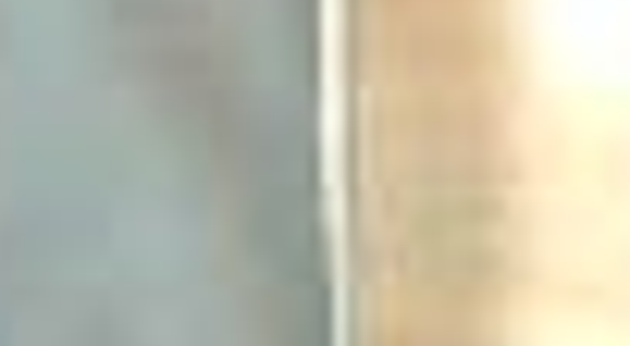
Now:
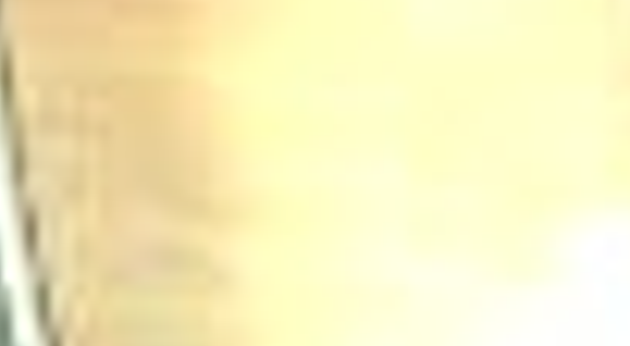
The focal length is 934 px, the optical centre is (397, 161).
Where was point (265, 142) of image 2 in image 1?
[536, 140]
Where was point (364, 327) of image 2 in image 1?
[582, 233]
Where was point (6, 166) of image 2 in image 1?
[341, 160]
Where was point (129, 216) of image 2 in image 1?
[433, 186]
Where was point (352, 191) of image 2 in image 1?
[584, 162]
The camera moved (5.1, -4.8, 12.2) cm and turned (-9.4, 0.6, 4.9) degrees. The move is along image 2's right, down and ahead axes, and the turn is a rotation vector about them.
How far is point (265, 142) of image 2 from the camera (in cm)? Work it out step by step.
Match in image 1: (536, 140)
Lens distortion: small
Without the rotation = (536, 140) rotated by (9.4, -0.6, -4.9) degrees = (519, -27)
Parallax in x = 519 − 265 = 254 px
Pixels from centre = 519 − 397 = 122 px
Depth = (focal length × move right − pixels from centre × move ahead) / parallax = (934 × 5.1 − 122 × 12.2) / 254 = (4763.4 − 1488.4) / 254 = 3275 / 254 = 12.9 cm
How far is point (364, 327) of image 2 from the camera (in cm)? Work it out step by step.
Match in image 1: (582, 233)
Lens distortion: small
Without the rotation = (582, 233) rotated by (9.4, -0.6, -4.9) degrees = (571, 64)
Parallax in y = 64 − 327 = -263 px
Pixels from centre = 64 − 161 = -97 px
Depth = (focal length × move down − pixels from centre × move ahead) / parallax = (934 × (-4.8) − (-97) × 12.2) / (-263) = (-4483.2 − (-1183.4)) / (-263) = -3299.8 / (-263) = 12.5 cm
